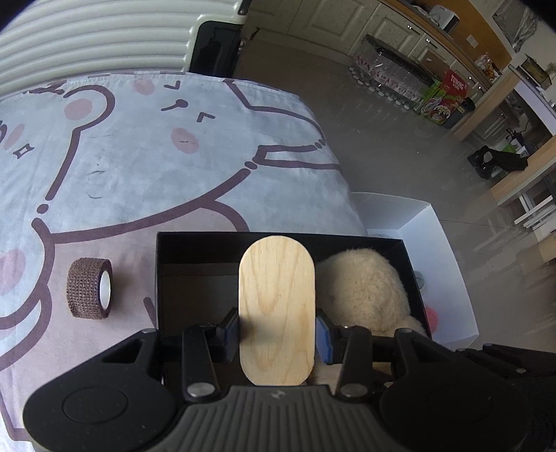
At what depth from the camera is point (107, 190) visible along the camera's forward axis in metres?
0.196

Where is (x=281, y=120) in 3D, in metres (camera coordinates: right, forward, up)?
(0.007, 0.331, 0.159)

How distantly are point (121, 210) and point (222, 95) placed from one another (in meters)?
0.220

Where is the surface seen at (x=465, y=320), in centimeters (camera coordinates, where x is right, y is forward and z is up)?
(33.9, 34.7, -15.5)

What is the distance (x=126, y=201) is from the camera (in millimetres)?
199

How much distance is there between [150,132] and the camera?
0.241 m

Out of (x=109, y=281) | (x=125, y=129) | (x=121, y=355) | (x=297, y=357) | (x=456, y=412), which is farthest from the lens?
(x=125, y=129)

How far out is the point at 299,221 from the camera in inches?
10.08

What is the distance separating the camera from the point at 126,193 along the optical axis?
0.202 meters

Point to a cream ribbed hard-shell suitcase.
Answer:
[90,35]

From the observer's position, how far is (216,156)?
0.847 ft

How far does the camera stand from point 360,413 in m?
0.045

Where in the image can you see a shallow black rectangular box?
(195, 250)

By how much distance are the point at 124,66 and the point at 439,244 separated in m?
0.649

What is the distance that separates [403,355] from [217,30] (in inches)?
16.33

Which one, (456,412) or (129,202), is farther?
(129,202)

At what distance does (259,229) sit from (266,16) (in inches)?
63.35

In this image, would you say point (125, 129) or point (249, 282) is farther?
point (125, 129)

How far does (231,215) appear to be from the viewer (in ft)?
0.758
